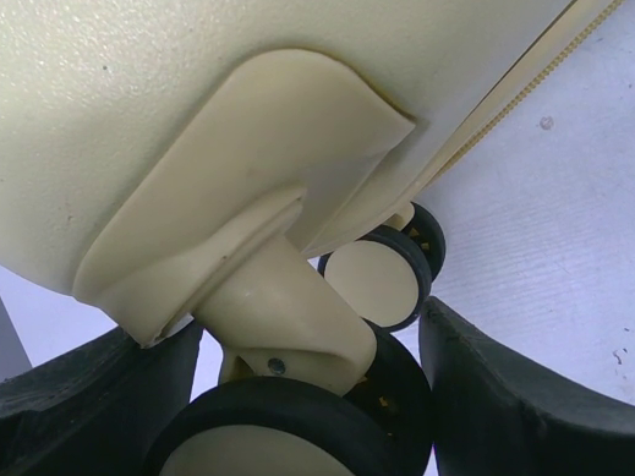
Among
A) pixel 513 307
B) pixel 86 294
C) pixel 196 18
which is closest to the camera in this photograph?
pixel 196 18

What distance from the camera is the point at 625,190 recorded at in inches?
10.33

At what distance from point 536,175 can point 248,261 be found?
214 millimetres

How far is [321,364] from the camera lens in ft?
0.35

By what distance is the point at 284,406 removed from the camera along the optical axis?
9.7 centimetres

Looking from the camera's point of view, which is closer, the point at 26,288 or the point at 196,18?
the point at 196,18

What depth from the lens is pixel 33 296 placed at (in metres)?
0.36

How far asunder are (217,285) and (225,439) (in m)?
0.03

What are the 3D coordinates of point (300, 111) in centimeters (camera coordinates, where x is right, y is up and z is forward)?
(-0.3, 2.0, 8.5)

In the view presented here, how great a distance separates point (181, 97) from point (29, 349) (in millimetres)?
359

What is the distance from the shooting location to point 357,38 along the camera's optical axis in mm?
82

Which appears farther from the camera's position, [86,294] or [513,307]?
[513,307]

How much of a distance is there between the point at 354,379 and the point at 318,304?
0.059ft

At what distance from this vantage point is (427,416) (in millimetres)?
119

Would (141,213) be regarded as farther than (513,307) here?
No

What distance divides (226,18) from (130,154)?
0.03 m

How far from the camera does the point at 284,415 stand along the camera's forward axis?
0.10 metres

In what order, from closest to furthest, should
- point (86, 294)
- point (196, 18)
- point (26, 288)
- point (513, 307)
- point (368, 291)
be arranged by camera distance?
point (196, 18) < point (86, 294) < point (368, 291) < point (513, 307) < point (26, 288)

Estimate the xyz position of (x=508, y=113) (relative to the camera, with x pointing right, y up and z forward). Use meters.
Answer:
(0.096, 0.063, 0.267)

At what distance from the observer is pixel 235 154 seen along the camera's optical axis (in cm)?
8.7

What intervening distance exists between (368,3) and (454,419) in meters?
0.08

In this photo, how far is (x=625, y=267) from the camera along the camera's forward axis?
0.883 feet

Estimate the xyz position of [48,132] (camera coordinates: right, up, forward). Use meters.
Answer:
(-0.043, 0.017, 0.084)
